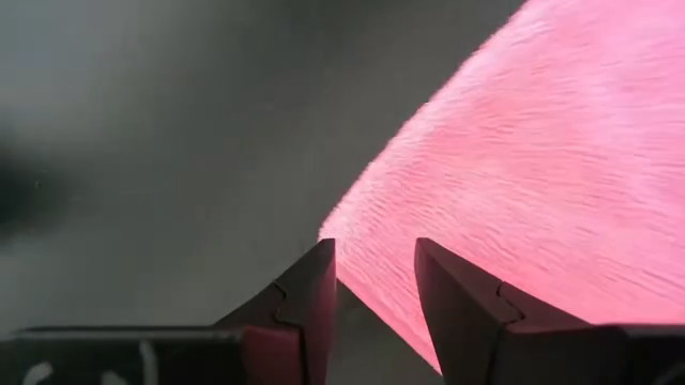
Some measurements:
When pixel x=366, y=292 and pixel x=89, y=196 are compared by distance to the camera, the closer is pixel x=366, y=292.
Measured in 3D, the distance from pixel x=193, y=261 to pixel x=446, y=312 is 12.8 cm.
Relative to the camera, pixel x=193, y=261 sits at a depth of 16.5 cm.
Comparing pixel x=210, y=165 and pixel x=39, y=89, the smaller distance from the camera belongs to pixel x=210, y=165.
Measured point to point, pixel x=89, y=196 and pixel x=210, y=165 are 7.7 cm apart.
